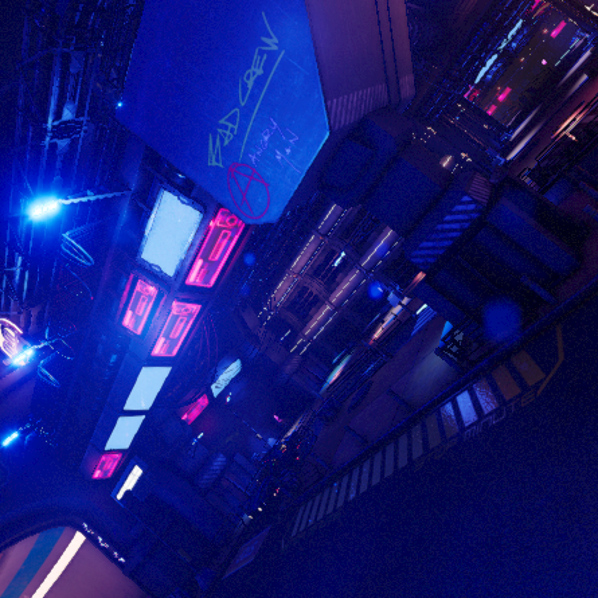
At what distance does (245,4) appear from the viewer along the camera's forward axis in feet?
32.5

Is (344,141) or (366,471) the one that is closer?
(344,141)

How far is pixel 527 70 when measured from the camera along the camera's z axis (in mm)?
70552

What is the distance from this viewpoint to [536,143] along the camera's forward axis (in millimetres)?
30500

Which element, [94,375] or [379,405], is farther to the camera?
[94,375]

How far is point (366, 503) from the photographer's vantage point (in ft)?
45.7

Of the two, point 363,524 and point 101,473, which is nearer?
point 363,524

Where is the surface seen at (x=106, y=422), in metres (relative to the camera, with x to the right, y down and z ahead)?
(-10.43, 6.63, 23.99)

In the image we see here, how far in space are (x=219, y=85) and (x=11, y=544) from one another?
32.9 meters

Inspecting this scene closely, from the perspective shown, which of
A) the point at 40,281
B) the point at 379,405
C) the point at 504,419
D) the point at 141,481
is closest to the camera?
the point at 504,419

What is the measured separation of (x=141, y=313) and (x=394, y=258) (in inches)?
890

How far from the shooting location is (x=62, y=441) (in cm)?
2777

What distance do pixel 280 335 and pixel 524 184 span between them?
107 ft

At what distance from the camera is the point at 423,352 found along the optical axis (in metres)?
19.0

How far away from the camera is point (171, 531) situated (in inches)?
1163

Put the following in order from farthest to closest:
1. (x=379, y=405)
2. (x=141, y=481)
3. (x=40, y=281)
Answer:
(x=40, y=281) → (x=141, y=481) → (x=379, y=405)

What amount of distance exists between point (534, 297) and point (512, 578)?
25.9ft

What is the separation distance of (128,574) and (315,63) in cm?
3326

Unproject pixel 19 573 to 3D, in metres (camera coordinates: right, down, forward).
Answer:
(-22.44, 21.88, 36.34)

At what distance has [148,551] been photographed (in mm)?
28019

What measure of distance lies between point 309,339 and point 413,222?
28253 mm

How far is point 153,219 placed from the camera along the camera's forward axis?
564 inches

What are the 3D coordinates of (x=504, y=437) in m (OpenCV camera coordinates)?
(4.58, 3.04, 9.72)
